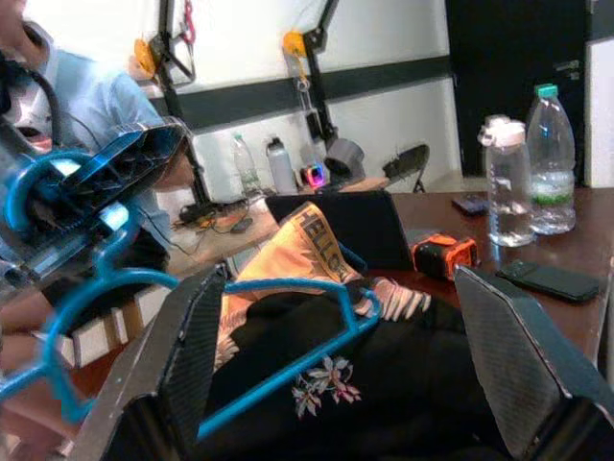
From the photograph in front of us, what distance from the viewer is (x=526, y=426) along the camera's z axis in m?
0.07

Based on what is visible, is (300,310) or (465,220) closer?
(300,310)

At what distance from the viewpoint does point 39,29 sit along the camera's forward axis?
0.90 m

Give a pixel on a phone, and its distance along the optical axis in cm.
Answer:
(552, 280), 55.6 cm

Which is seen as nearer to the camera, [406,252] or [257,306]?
[257,306]

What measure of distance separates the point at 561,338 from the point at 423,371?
0.24 metres

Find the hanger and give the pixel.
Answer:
(289, 284)

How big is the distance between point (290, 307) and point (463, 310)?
234 mm

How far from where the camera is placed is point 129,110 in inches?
36.97

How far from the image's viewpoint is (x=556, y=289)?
0.53 meters

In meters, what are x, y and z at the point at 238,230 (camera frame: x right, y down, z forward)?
(-0.221, 0.021, 1.247)

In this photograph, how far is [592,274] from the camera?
1.827ft

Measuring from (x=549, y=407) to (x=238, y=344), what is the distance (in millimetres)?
278

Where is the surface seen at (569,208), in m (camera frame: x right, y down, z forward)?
(0.457, -0.026, 0.675)

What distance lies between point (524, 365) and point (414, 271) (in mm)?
629

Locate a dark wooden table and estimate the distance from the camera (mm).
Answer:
(585, 252), 613 mm

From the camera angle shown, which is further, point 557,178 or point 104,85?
point 104,85

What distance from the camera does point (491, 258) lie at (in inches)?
26.45

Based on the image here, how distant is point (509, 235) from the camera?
26.62 inches

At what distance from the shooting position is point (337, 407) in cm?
28.5
